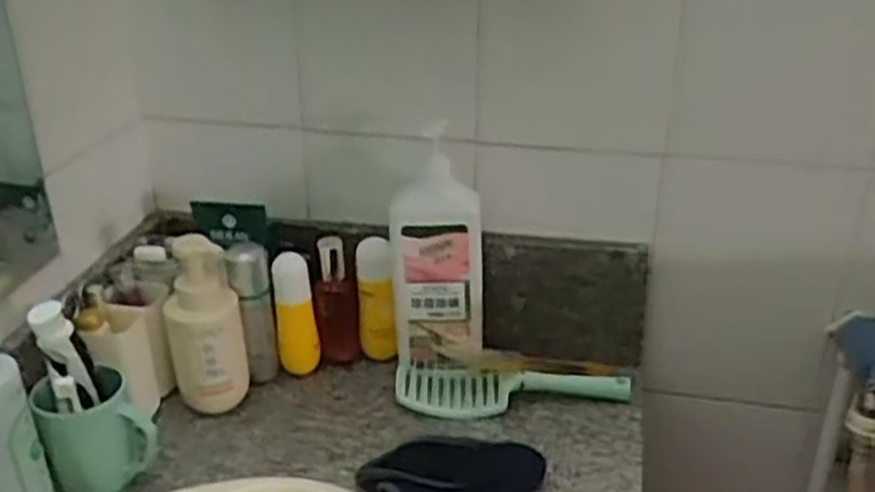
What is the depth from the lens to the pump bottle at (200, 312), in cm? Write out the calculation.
Opposite edges: (189, 234), (219, 414)
Actual size across the line of sight ≈ 19.9 cm
Size in pixels = √((219 - 189)² + (414 - 234)²) = 182 px
Focal length ≈ 880 px
Depth = focal length · actual size / size in pixels = 880 · 19.9 / 182 = 96.2 cm
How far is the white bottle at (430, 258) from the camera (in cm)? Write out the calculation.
Opposite edges: (430, 126), (439, 362)
Actual size across the line of sight ≈ 26.1 cm
Size in pixels = √((439 - 430)² + (362 - 126)²) = 236 px
Depth = focal length · actual size / size in pixels = 880 · 26.1 / 236 = 97.3 cm
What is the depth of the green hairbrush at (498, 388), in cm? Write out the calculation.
Opposite edges: (395, 390), (628, 401)
Actual size across the line of sight ≈ 25.9 cm
Size in pixels = √((628 - 395)² + (401 - 390)²) = 233 px
Depth = focal length · actual size / size in pixels = 880 · 25.9 / 233 = 97.8 cm
